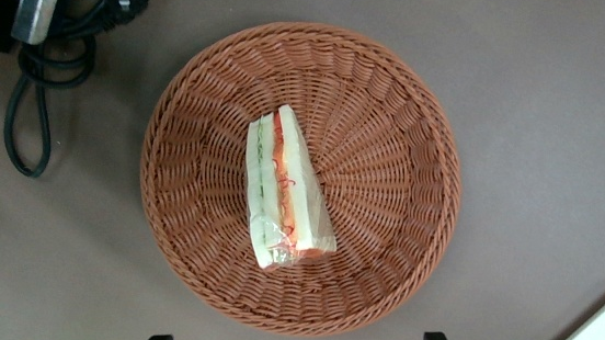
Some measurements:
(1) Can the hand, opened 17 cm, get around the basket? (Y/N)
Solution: N.
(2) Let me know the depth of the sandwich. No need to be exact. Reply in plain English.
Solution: 34 cm, roughly.
